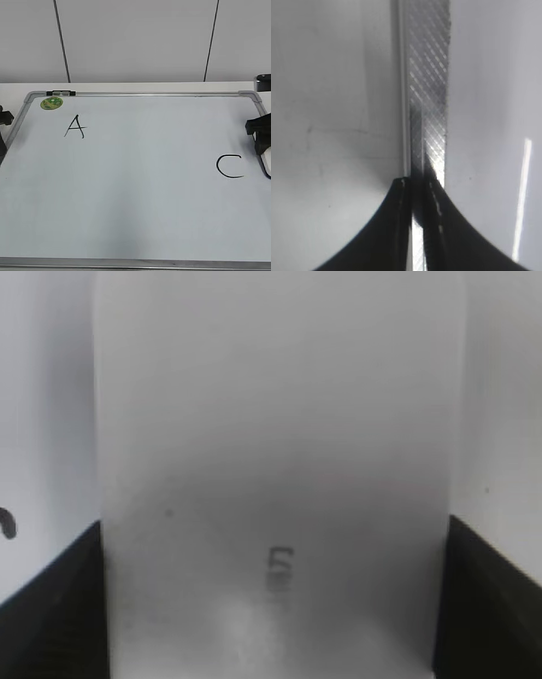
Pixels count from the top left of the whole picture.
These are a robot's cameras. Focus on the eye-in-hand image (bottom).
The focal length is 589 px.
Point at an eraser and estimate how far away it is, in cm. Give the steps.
Position in the image: (278, 441)
Edge pixels: (99, 476), (450, 476)
Span in the image = 450 - 99 = 351 px
True span ≈ 5.8 cm
Depth = focal length × true span / span in the image = 589 × 5.8 / 351 = 9.7 cm
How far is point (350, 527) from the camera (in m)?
0.098
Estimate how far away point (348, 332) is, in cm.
9.2
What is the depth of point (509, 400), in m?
0.163
